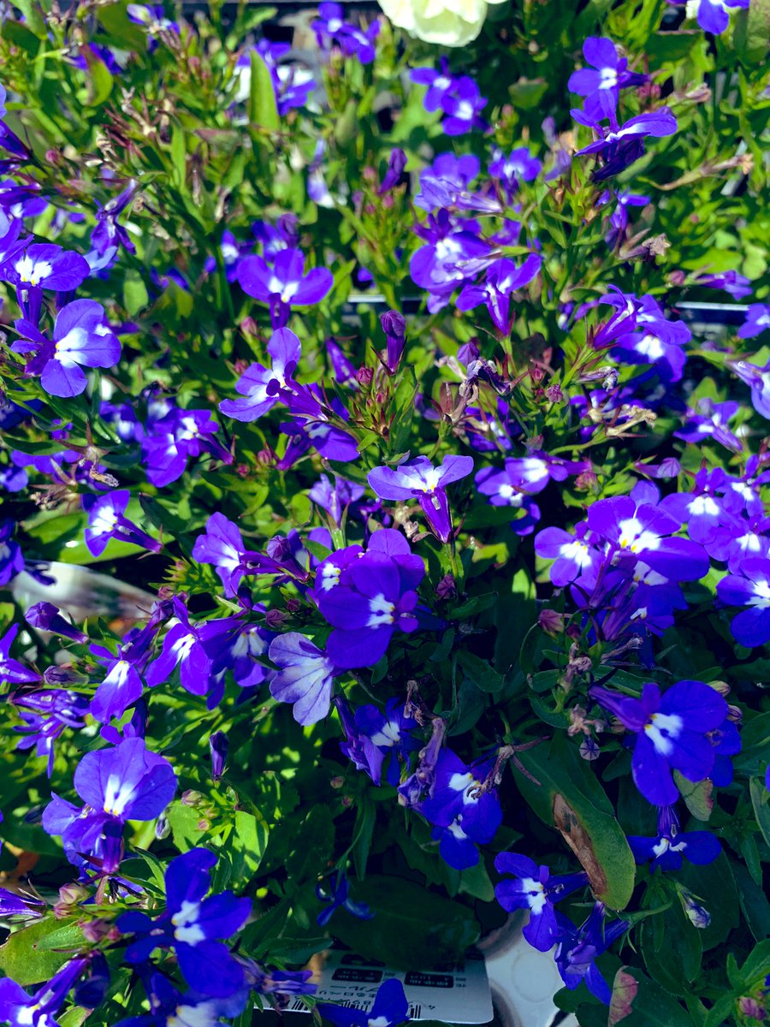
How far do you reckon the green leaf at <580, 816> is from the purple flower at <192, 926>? Close to 6.7 cm.
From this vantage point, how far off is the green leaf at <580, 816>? Depth: 18.2 cm.
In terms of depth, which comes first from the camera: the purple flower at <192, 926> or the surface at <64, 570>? Pretty sure it's the purple flower at <192, 926>.
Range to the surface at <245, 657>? That's 19.6 cm.
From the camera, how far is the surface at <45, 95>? The surface at <45, 95> sits about 23.8 cm away.
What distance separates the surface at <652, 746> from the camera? Somewhere near 16.7 cm.
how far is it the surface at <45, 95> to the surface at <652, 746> Estimated: 19.0 cm.
